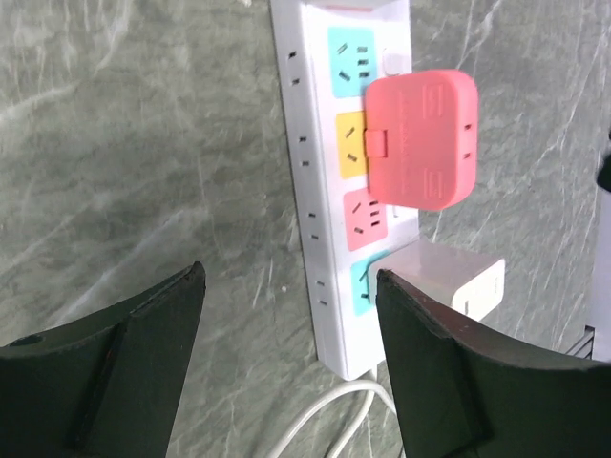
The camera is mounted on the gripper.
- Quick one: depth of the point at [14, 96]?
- About 13.8 centimeters.
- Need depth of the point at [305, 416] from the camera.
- Approximately 22.4 centimeters.
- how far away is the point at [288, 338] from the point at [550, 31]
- Best guess: 40.9 centimeters.
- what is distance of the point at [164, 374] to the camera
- 11.0 centimeters, roughly.
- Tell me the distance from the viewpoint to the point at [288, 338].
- The camera is 23.6 centimeters from the point at [288, 338].
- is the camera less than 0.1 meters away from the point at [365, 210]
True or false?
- false
